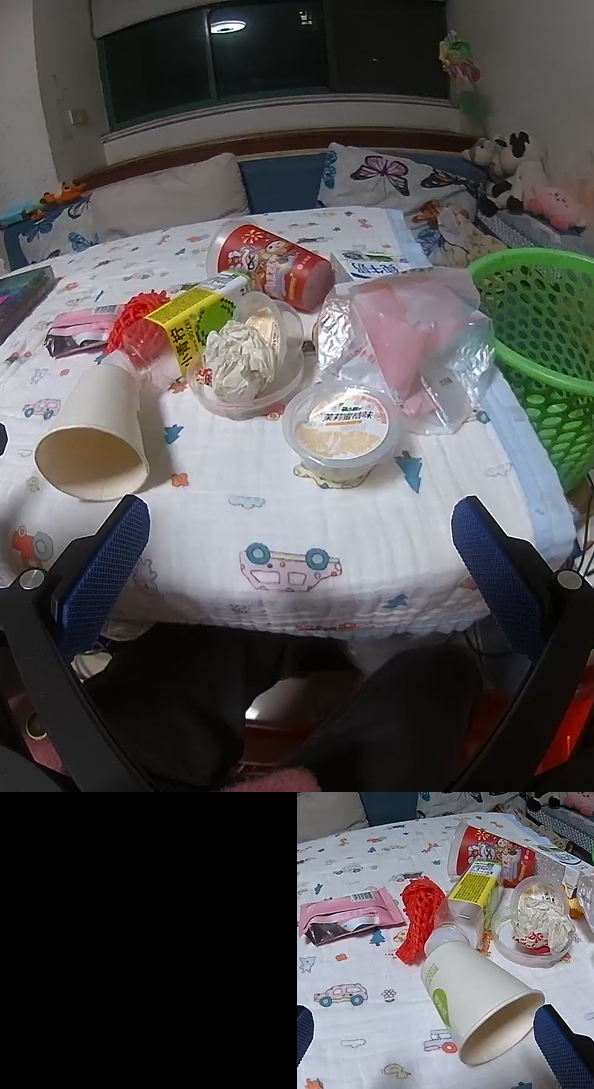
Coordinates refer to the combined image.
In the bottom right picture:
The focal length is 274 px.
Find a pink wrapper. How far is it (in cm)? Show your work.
Position in the image: (351, 912)
Opposite edges: (299, 927), (397, 906)
Size in the image = √((397 - 299)² + (927 - 906)²) = 100 px
Physical size ≈ 12.5 cm
Depth = focal length · physical size / size in the image = 274 · 12.5 / 100 = 34.2 cm
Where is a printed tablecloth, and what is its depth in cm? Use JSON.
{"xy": [354, 1050], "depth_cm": 20.6}
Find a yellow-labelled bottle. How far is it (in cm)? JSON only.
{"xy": [475, 892], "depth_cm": 27.9}
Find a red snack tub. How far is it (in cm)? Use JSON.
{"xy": [492, 856], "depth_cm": 34.7}
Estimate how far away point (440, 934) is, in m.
0.245
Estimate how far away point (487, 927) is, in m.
0.288
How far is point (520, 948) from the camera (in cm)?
28.0
